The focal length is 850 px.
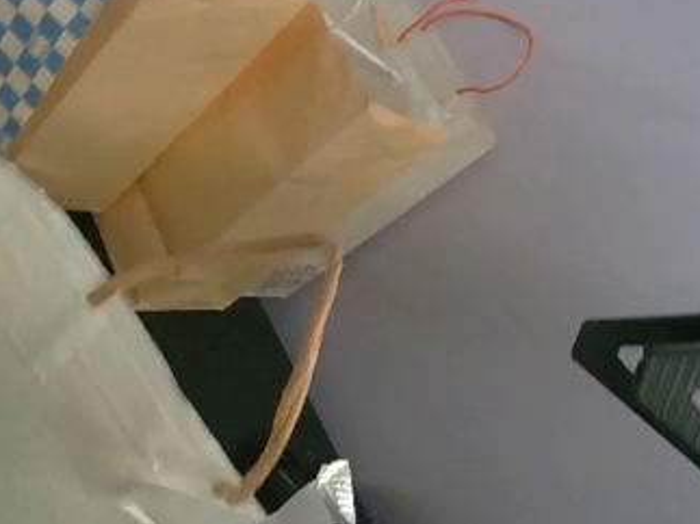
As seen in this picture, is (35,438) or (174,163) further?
(174,163)

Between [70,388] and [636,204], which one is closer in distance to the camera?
[70,388]

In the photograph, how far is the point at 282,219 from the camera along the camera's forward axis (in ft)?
2.161

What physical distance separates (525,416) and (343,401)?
188mm

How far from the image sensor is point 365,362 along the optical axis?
2.739 feet

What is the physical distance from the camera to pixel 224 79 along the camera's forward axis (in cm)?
60.5

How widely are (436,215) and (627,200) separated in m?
0.174

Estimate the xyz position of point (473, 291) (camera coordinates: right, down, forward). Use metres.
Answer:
(0.113, 0.027, 0.780)

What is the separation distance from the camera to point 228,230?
2.081 ft

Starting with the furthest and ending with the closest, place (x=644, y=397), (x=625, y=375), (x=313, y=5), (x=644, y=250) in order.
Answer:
(x=644, y=250) → (x=313, y=5) → (x=625, y=375) → (x=644, y=397)

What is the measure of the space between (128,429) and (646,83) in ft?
1.875

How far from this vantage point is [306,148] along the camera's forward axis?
1.943 ft

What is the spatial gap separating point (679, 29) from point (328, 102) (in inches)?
12.49

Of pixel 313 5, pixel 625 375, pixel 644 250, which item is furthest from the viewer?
pixel 644 250

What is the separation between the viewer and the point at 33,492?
0.304 metres

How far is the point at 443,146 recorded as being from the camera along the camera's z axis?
2.326 feet

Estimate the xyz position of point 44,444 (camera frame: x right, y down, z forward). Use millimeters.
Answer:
(-109, 65, 300)

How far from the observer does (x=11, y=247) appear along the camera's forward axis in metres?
0.286

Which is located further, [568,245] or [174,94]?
[568,245]

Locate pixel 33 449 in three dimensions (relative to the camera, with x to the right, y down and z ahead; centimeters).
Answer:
(-11.4, 6.7, 30.2)

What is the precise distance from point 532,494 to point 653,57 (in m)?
0.389

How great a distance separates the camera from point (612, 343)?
29.0cm

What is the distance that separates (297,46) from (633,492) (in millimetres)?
452
